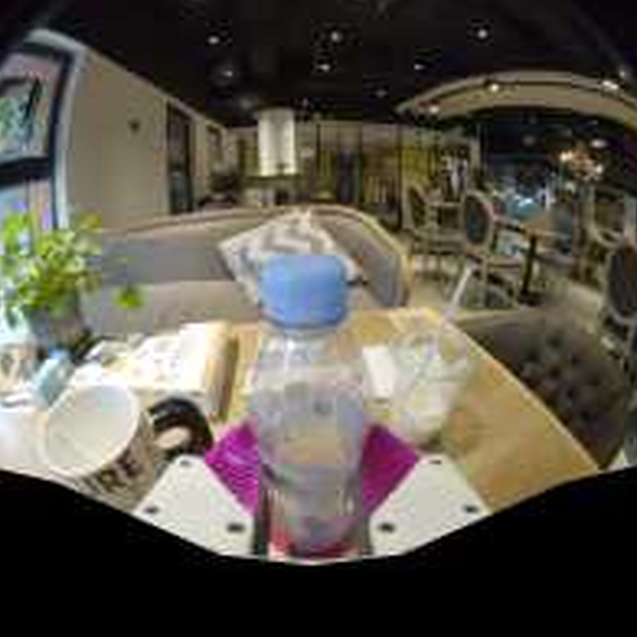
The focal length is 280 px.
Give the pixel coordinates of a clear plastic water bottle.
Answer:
(308, 400)

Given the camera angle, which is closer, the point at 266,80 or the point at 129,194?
the point at 129,194

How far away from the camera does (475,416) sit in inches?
11.72

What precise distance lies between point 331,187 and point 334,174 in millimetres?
301

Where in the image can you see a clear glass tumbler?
[429,383]

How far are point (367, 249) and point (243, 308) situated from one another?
22.71 inches

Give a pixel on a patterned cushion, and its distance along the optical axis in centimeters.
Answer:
[282,243], 114.4 centimeters

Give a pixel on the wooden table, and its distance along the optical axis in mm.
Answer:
[521,432], 257 mm

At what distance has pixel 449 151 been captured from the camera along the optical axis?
17.237 feet

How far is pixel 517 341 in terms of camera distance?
0.656 metres

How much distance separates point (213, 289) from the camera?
46.88 inches

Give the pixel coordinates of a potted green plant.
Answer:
[47,272]

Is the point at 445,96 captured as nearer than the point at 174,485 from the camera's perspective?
No

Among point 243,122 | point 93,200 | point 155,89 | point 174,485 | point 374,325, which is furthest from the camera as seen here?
point 243,122

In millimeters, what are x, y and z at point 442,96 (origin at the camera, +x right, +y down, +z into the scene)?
(2234, -3864, 3461)

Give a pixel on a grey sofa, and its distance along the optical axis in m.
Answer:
(207, 262), 1.293 m

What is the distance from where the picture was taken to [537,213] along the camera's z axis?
274.6 cm

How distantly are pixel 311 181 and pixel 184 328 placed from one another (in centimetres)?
534.3

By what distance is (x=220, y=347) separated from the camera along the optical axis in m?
0.359

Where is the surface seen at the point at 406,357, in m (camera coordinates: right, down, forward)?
(0.076, 0.034, 0.238)

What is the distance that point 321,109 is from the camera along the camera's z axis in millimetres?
4475

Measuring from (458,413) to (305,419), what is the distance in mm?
296

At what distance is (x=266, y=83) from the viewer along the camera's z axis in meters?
3.306
